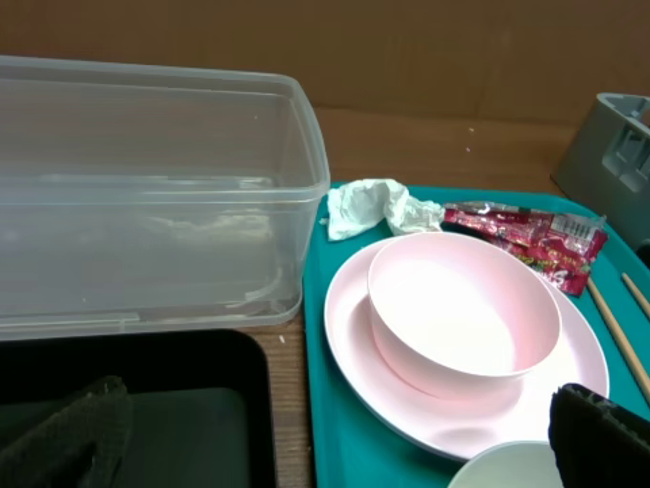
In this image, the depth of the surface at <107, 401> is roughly 0.088 m.
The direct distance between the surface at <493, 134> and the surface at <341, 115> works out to 0.209 m.
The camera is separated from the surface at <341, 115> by 0.577 m.
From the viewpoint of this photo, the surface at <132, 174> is 0.394 m away.
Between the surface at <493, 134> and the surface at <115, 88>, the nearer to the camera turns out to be the surface at <115, 88>.
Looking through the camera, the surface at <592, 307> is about 0.346 m away.
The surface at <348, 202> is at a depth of 0.369 m.
